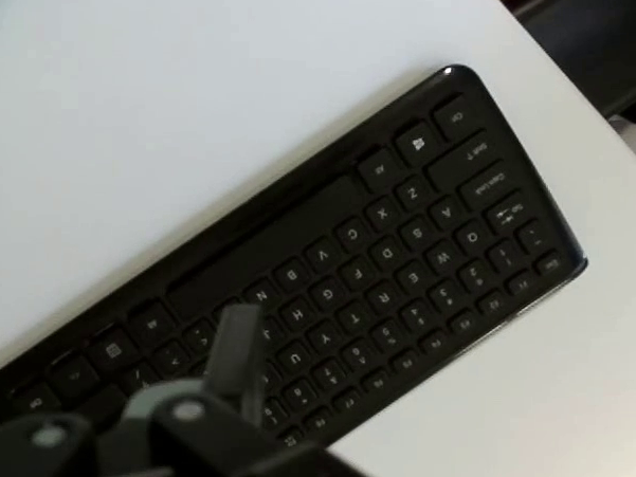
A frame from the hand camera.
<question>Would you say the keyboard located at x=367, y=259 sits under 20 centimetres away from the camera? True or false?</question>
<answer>false</answer>
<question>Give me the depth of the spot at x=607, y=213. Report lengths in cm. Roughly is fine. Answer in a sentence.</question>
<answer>I'd say 44 centimetres.</answer>
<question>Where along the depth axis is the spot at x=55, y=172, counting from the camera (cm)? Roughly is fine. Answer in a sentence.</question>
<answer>I'd say 38 centimetres.</answer>
